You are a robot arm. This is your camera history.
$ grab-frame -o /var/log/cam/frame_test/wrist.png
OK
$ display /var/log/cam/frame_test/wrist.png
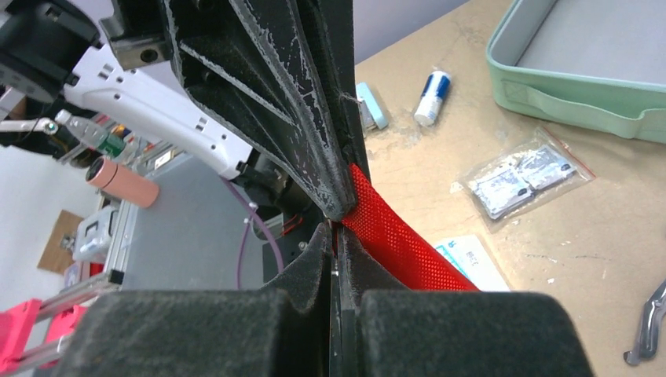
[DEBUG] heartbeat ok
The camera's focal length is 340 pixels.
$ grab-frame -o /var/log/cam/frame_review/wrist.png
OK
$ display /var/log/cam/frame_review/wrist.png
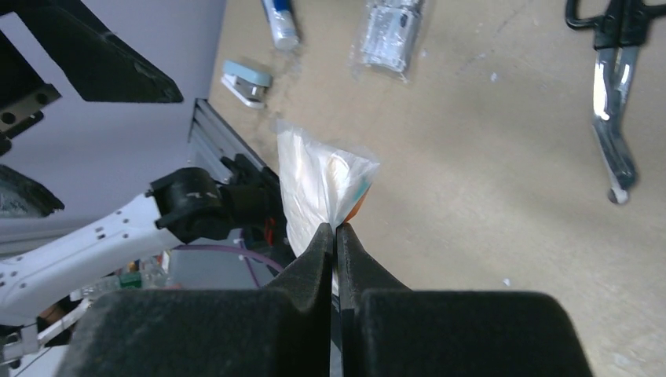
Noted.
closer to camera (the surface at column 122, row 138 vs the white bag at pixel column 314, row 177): white bag at pixel column 314, row 177
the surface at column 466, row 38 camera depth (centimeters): 28.2
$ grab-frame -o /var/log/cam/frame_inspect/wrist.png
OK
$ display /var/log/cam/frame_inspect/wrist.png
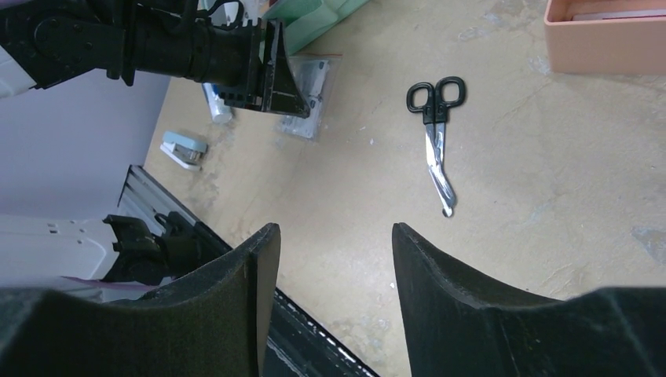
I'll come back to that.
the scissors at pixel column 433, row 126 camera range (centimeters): 35.9
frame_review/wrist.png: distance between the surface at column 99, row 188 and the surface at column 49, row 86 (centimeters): 53.7
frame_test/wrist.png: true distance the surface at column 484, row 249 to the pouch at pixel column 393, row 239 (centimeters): 30.1
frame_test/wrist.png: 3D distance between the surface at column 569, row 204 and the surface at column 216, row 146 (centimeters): 40.7
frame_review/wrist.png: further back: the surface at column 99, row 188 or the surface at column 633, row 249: surface at column 99, row 188
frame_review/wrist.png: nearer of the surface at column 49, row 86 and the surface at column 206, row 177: surface at column 49, row 86
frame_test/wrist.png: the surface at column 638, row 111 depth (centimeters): 32.1
